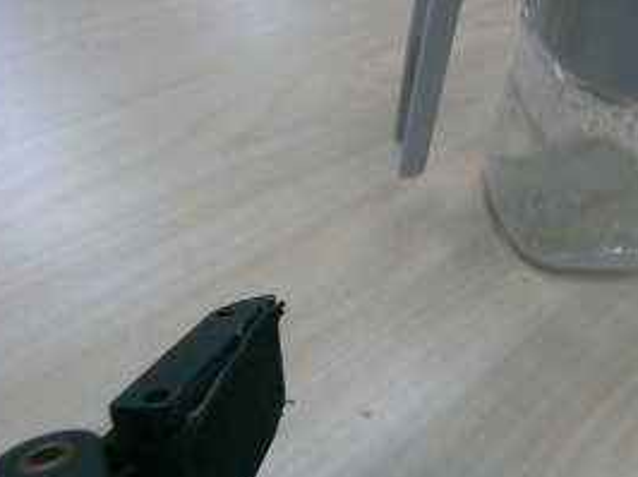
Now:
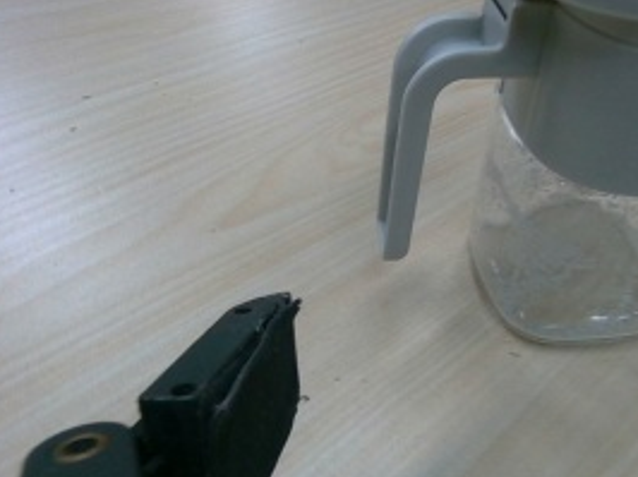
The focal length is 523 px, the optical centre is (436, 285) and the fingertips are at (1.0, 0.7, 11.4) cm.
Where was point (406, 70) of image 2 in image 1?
out of view
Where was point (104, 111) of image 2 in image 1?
[113, 30]
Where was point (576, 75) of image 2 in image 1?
out of view
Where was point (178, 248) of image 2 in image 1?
[191, 164]
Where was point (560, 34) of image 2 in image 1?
out of view
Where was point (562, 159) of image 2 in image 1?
[589, 61]
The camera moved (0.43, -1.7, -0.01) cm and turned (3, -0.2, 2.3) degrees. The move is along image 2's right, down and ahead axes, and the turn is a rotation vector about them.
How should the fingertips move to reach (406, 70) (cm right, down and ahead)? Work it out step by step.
In image 1: out of view, so can't triangulate
Estimated depth ≈ 14.1 cm
Right of the camera = (x - centre x) × depth / focal length = (406 - 436) × 14.1 / 523 = -0.8 cm
Down from the camera = (y - centre y) × depth / focal length = (70 - 285) × 14.1 / 523 = -5.8 cm
Offset = (right, down, depth) - fingertips = (-0.8, -5.8, 14.1) - (1.0, 0.7, 11.4) = (-1.8, -6.5, 2.7) cm
Between the fingers? no
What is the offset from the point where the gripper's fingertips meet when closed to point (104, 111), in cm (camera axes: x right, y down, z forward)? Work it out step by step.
In image 1: (113, 30)
Lens distortion: small
Without the rotation = (113, 30) rotated by (-3, 0.2, -2.3) degrees = (114, 76)
Disparity in y = 76 - 111 = -35 px
Pixels from centre = 76 - 285 = -209 px
Depth = (focal length × move down - pixels from centre × move ahead) / disparity = (523 × (-1.7) - (-209) × (-0.01)) / (-35) = (-889.1 - 2.09) / (-35) = -891.19 / (-35) = 25.5 cm
Right of the camera ≈ -16.4 cm
Down from the camera ≈ -8.6 cm
Offset = (right, down, depth) - fingertips = (-16.4, -8.6, 25.5) - (1.0, 0.7, 11.4) = (-17.4, -9.3, 14.1) cm
Between the fingers? no
